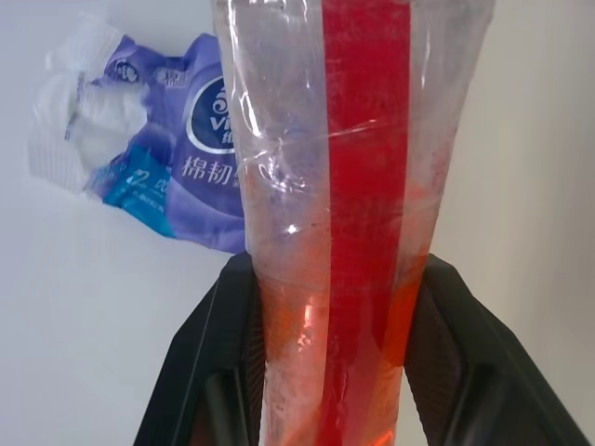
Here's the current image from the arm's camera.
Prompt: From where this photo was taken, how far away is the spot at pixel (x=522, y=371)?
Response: approx. 2.5 in

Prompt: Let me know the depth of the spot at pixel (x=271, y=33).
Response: approx. 2.4 in

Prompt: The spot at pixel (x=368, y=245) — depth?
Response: approx. 2.6 in

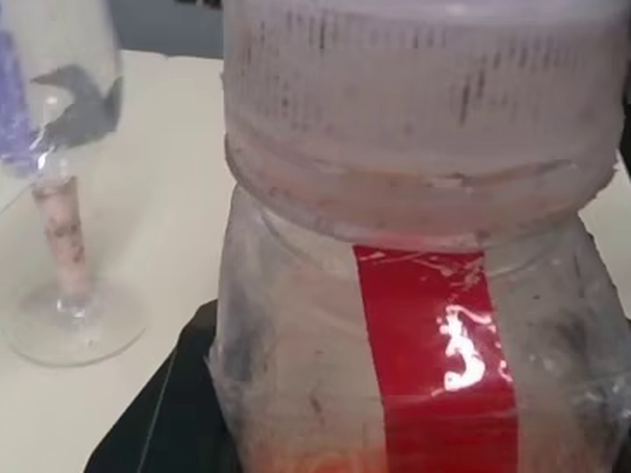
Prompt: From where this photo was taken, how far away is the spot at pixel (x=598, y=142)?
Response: approx. 2.3 in

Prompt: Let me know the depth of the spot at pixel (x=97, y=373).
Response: approx. 11.7 in

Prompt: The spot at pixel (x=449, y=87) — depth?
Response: approx. 2.1 in

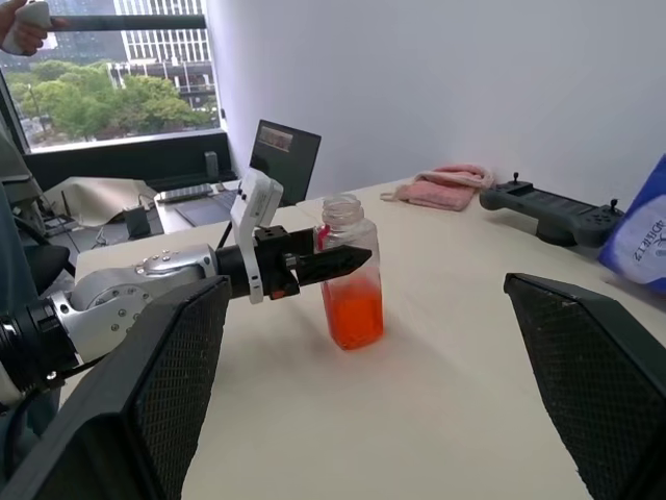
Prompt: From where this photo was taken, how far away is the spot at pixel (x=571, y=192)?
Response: approx. 27.6 in

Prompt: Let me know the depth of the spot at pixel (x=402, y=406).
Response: approx. 14.3 in

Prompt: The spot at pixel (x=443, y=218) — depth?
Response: approx. 28.9 in

